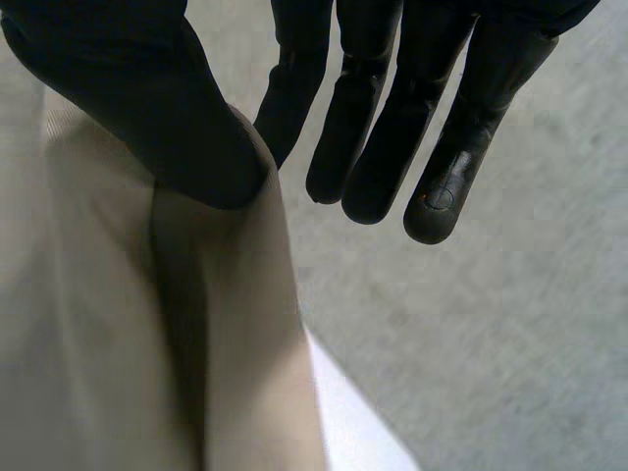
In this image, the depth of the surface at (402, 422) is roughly 73 centimeters.
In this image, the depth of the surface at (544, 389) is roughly 65 centimeters.
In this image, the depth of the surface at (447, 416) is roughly 70 centimeters.
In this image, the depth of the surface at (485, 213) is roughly 66 centimeters.
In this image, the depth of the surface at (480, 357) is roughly 68 centimeters.
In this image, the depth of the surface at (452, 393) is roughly 70 centimeters.
